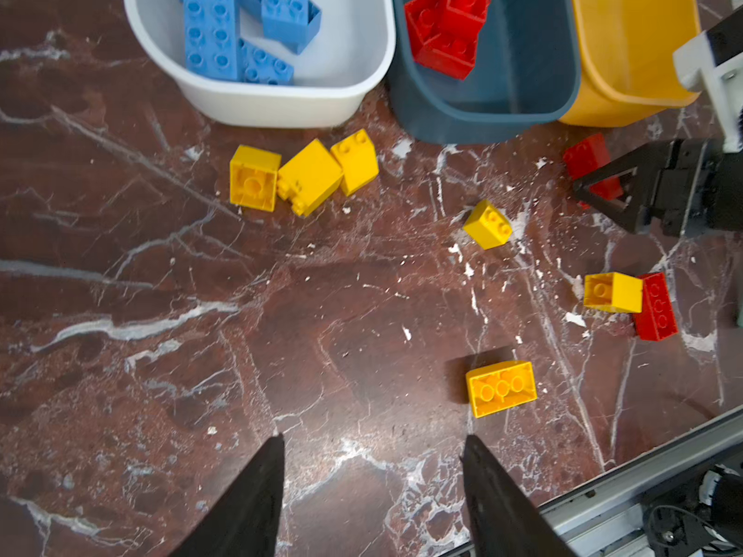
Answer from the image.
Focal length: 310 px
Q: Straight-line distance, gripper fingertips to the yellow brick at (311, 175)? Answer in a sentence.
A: The yellow brick at (311, 175) sits 18.7 cm from the gripper's fingertips.
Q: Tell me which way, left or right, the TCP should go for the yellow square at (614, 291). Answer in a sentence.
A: To grasp the yellow square at (614, 291), the jaws have to slide right.
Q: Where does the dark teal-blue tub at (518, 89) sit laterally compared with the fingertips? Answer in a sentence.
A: The left/right displacement of the dark teal-blue tub at (518, 89) relative to the tool tip is 15.0 cm to the right.
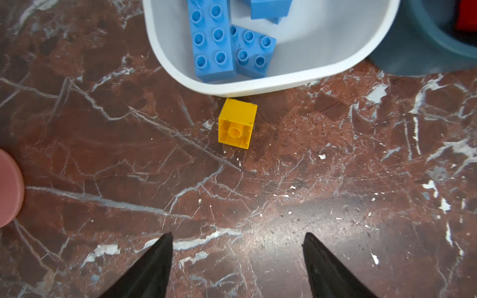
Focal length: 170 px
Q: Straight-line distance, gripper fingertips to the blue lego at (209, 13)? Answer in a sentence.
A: The blue lego at (209, 13) sits 15.2 cm from the gripper's fingertips.
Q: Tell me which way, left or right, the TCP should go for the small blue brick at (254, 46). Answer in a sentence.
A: To grasp the small blue brick at (254, 46), the jaws have to slide right.
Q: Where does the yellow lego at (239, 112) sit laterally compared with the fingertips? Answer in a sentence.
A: The left/right displacement of the yellow lego at (239, 112) relative to the tool tip is 0.2 cm to the right.
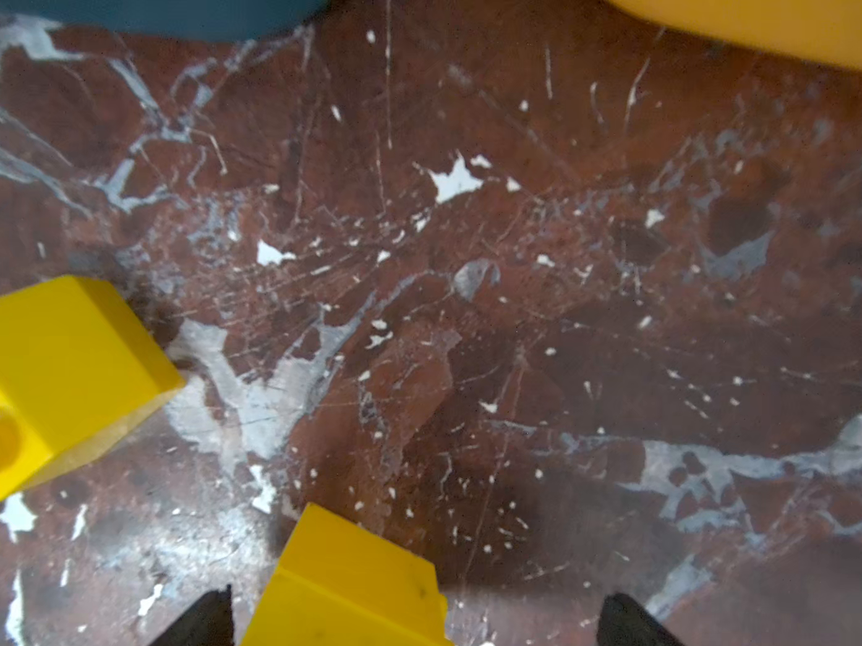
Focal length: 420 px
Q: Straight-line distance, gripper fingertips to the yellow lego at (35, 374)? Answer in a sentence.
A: The yellow lego at (35, 374) sits 9.2 cm from the gripper's fingertips.
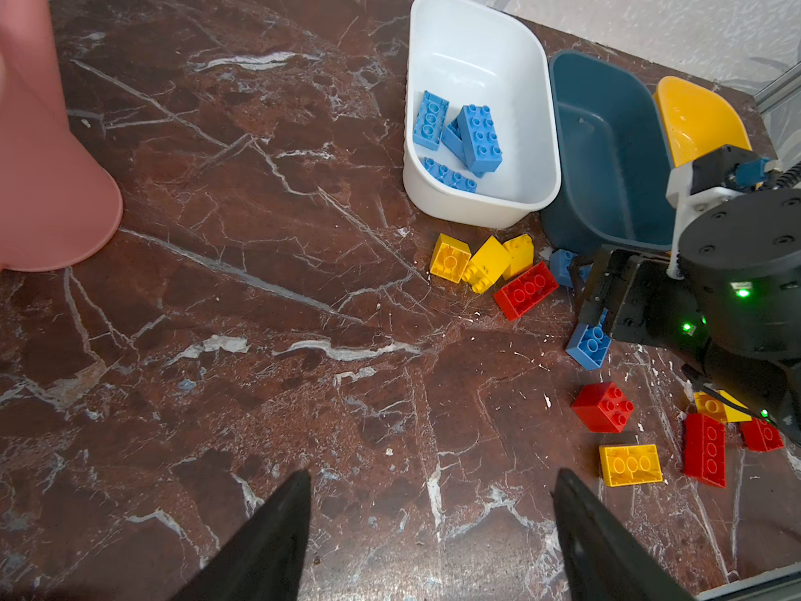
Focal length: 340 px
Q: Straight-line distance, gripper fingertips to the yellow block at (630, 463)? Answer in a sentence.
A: The yellow block at (630, 463) sits 32.5 cm from the gripper's fingertips.
